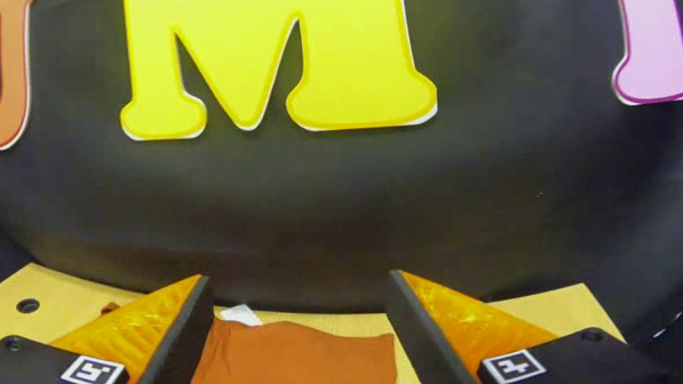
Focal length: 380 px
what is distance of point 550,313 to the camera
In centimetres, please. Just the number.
48.2
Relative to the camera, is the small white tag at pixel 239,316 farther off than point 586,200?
Yes
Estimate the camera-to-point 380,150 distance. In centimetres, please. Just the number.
35.7
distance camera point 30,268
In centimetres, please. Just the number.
60.2
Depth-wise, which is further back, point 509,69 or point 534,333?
point 509,69
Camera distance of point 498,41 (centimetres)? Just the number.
30.7
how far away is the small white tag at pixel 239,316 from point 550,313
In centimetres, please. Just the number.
48.7
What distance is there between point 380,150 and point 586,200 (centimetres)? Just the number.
29.7
